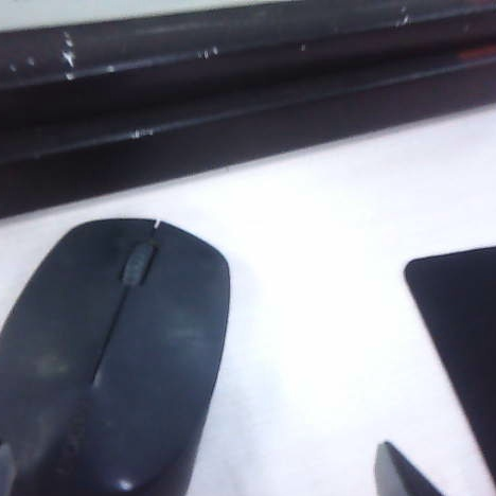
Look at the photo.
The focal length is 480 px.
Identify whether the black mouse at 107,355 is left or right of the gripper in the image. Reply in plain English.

For the black mouse at 107,355, it's left.

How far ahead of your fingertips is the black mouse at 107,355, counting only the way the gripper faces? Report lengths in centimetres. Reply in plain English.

About 3.0 cm along the axis.

